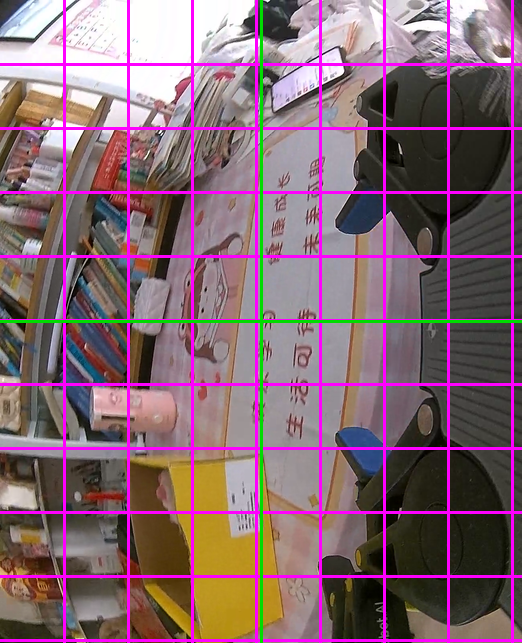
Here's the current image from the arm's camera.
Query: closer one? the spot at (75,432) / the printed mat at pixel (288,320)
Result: printed mat at pixel (288,320)
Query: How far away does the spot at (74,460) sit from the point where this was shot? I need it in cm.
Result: 78.0
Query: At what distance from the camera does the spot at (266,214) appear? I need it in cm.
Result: 40.1
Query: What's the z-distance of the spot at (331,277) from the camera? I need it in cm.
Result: 29.3
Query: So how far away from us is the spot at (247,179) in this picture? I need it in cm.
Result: 45.9
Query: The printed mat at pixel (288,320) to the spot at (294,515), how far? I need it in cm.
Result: 21.6
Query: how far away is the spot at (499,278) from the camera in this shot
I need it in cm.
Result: 3.7
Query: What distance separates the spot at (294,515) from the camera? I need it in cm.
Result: 27.8
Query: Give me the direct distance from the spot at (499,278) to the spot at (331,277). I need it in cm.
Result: 26.1
